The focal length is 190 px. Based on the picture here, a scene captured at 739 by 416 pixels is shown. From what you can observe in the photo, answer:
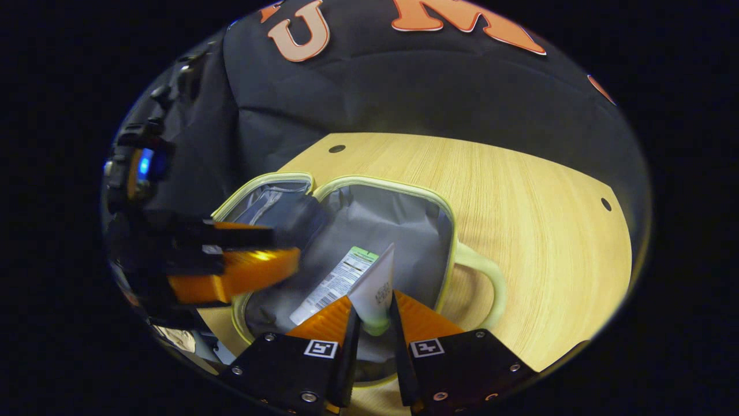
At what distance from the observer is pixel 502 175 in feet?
1.078

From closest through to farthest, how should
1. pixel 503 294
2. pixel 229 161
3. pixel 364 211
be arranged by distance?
pixel 503 294 → pixel 364 211 → pixel 229 161

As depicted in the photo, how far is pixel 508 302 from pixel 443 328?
17.7cm

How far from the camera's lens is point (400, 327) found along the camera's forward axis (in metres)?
0.084

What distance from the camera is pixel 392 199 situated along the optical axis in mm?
281

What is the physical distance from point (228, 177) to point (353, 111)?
2.125ft

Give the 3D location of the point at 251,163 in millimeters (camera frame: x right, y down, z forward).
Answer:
(-576, -271, 720)

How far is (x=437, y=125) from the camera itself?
0.430m

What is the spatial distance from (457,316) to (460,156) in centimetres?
38.7

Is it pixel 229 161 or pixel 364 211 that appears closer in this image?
pixel 364 211

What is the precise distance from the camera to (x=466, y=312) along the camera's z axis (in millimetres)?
177

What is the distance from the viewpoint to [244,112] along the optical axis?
1.764 ft

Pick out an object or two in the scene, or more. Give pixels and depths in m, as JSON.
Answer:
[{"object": "bare wooden table", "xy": [519, 202], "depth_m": 0.272}, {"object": "white tube", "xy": [375, 286], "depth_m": 0.098}, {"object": "open suitcase", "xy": [445, 214], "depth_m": 0.225}, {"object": "black cloth wall", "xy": [404, 98], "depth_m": 0.391}, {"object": "labelled tube", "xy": [338, 280], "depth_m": 0.232}]

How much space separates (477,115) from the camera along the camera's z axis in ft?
1.117

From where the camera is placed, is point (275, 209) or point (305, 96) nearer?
point (275, 209)

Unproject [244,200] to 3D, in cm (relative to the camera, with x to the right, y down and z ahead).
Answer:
(-29.2, -3.2, 35.2)

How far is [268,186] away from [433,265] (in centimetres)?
37.5

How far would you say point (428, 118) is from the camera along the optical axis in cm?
42.2
